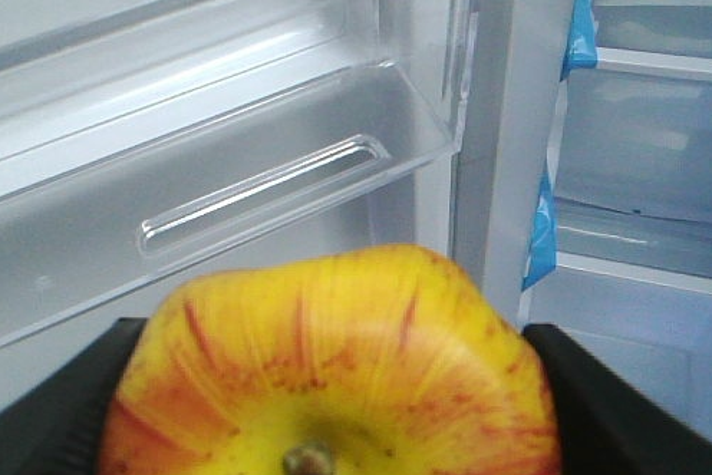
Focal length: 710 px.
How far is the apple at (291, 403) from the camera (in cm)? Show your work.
Actual span ≈ 5.8 cm
Opposite edges: (111, 403), (551, 403)
Apparent span = 551 − 111 = 440 px
Distance from the camera = focal length × actual span ÷ apparent span = 710 × 5.8 ÷ 440 = 9.4 cm
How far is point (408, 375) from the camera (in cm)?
8.6
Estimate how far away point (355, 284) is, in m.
0.094
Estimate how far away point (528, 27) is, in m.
0.311
